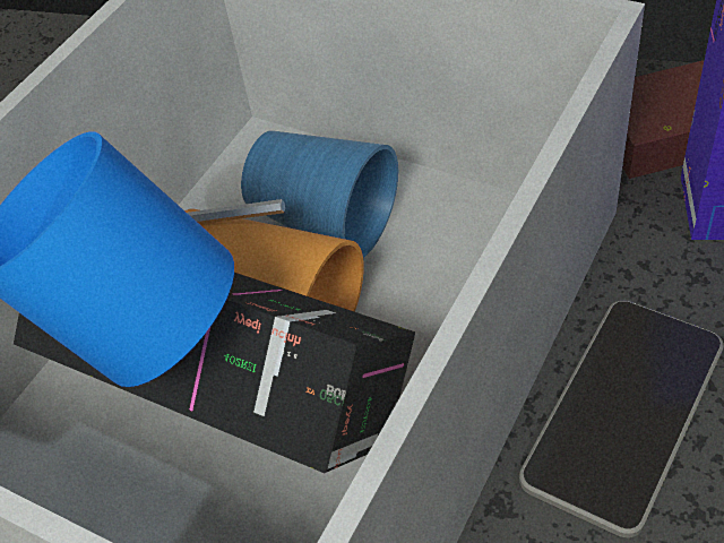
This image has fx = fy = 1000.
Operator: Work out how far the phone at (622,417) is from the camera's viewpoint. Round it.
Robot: Close to 23 inches.
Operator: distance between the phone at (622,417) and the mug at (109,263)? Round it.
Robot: Roughly 12 inches in a straight line.
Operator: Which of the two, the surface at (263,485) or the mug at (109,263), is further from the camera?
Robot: The surface at (263,485) is further away.
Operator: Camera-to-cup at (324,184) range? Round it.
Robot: Depth: 25 inches.
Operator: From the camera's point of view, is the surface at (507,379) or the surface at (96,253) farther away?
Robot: It would be the surface at (507,379).
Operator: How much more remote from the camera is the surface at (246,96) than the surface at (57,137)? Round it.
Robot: My estimate is 7 inches.
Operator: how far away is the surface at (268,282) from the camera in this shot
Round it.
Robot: The depth is 23 inches.
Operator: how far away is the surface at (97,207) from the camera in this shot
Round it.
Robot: The surface at (97,207) sits about 16 inches away.
